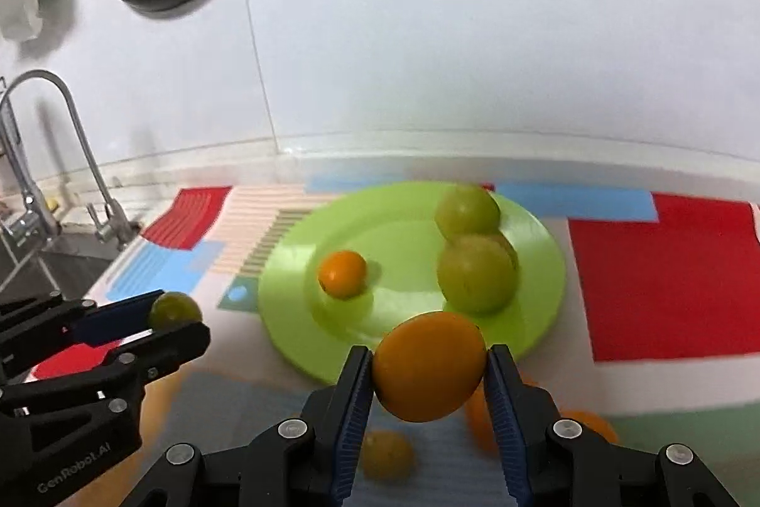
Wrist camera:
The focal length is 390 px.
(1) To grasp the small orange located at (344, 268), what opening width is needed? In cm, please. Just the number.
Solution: 3.4
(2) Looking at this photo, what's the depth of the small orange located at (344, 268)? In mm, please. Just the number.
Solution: 256
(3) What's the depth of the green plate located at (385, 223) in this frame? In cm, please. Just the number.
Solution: 33.0
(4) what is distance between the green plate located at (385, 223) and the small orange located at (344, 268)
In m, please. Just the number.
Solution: 0.084
